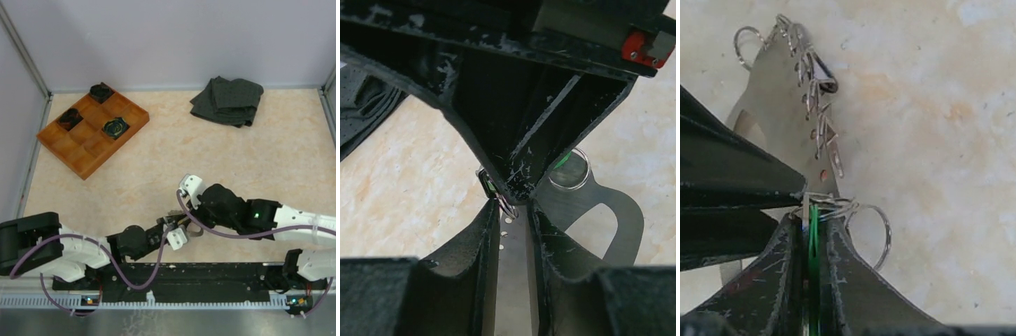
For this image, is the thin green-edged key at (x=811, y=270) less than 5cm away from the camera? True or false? false
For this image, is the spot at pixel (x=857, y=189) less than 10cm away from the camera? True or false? false
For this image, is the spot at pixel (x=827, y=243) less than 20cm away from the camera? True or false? true
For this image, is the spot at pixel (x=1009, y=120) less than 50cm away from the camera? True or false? true
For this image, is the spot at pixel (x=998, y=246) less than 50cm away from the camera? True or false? true
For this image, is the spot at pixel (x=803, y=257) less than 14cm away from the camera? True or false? true
